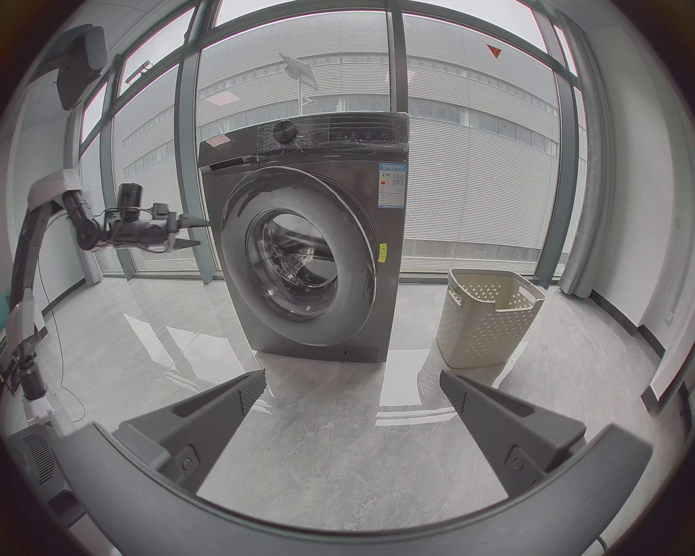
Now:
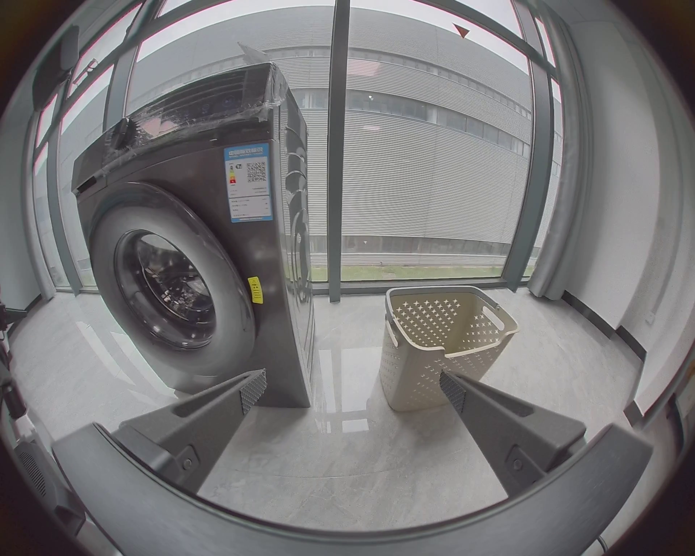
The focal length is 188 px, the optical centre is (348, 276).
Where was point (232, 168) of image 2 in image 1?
[383, 175]
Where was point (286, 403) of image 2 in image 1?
[366, 358]
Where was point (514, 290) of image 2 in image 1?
[546, 287]
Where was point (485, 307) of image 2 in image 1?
[521, 287]
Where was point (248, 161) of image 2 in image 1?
[394, 172]
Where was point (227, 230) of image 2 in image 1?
[369, 212]
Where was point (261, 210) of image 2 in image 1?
[397, 202]
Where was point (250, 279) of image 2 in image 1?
[381, 245]
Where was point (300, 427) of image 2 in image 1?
[377, 378]
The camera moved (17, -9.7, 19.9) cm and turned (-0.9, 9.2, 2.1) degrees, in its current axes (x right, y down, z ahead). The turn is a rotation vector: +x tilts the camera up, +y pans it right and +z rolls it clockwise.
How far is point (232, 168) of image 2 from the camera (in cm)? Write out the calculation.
Match in image 1: (383, 175)
Lens distortion: too large to triangulate
Estimated depth: about 21.7 cm
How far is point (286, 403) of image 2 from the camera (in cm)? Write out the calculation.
Match in image 1: (366, 358)
Lens distortion: too large to triangulate
Estimated depth: about 51.3 cm
